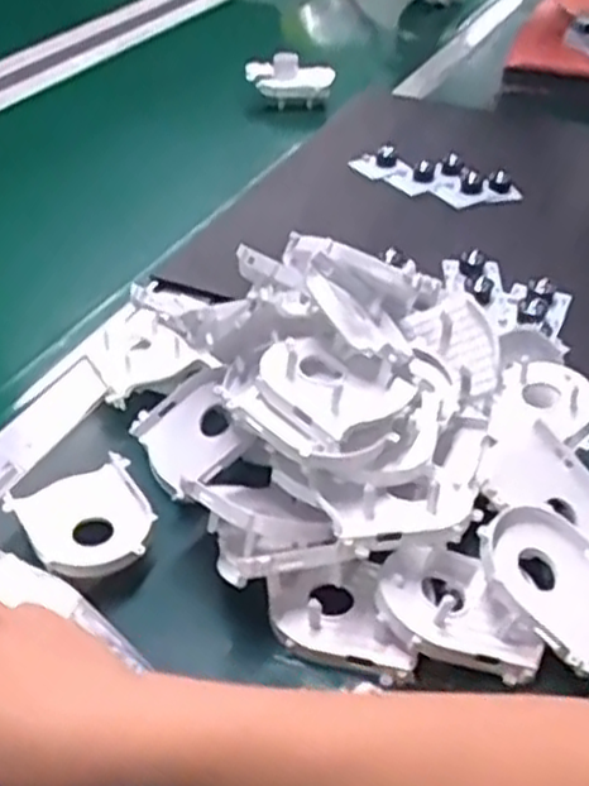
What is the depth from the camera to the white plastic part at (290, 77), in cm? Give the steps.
Opposite edges: (244, 70), (336, 78)
True size across the line of sight ≈ 10.6 cm
Size in the image = √((336 − 244)² + (78 − 70)²) = 92 px
Focal length ≈ 910 px
Distance from the camera = focal length × true size / size in the image = 910 × 10.6 / 92 = 104.8 cm
